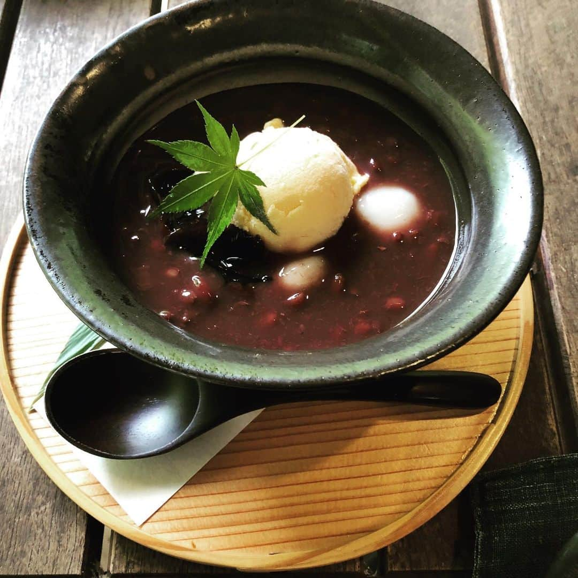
The distance from the black lacquer spoon @ [194, 408] to the red bean soup @ [244, 259] is 0.06 metres.
Going straight from the white paper napkin @ [157, 470] to the spoon handle @ [396, 391] covers 0.09 metres.
The z-distance from the camera to the spot at pixel [286, 168] is 0.33 metres.
The depth of the scoop of vanilla ice cream is 0.33 metres.
The black lacquer spoon sits 0.32 metres from the camera.
The picture puts the red bean soup at a depth of 0.33 metres.
Looking through the camera, the spoon handle is about 0.32 metres away.
The spot at pixel [286, 168] lies at a distance from the white mochi ball @ [389, 208] of about 0.04 metres.
